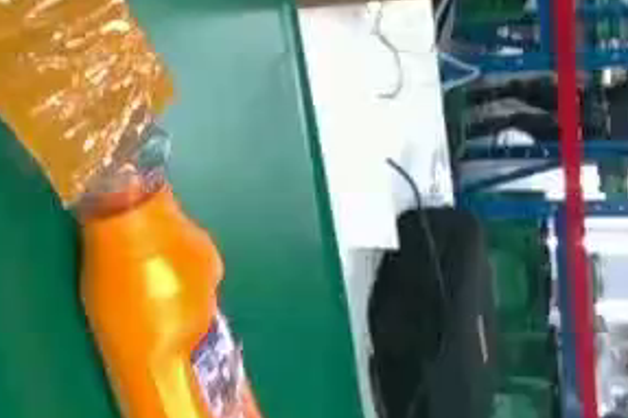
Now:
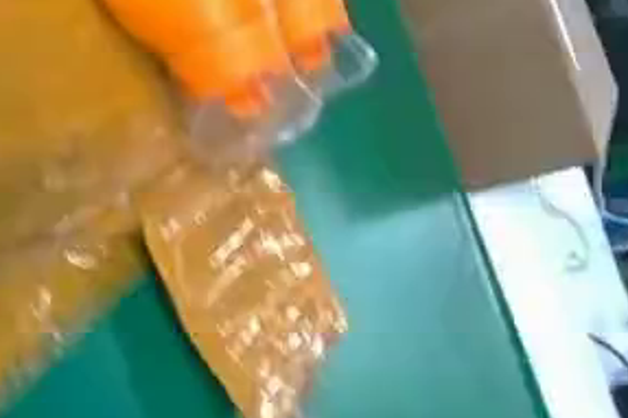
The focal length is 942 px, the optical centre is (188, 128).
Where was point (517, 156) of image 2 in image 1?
out of view
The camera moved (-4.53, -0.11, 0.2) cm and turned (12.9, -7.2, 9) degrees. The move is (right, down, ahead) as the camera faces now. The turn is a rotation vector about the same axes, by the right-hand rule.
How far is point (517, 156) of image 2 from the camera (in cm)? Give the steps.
Match in image 1: out of view, so can't triangulate
Depth ≈ 80.6 cm
